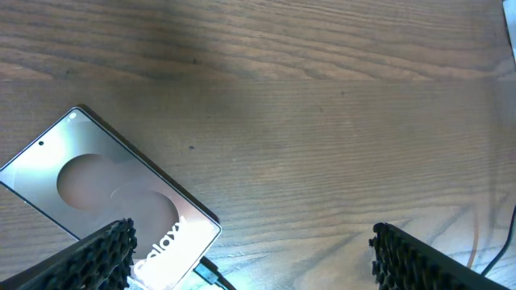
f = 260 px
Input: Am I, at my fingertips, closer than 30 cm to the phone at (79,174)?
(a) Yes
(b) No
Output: (a) Yes
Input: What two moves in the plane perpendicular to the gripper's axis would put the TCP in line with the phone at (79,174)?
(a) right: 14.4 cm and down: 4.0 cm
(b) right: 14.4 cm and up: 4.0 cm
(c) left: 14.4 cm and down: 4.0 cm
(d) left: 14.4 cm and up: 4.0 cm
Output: (c) left: 14.4 cm and down: 4.0 cm
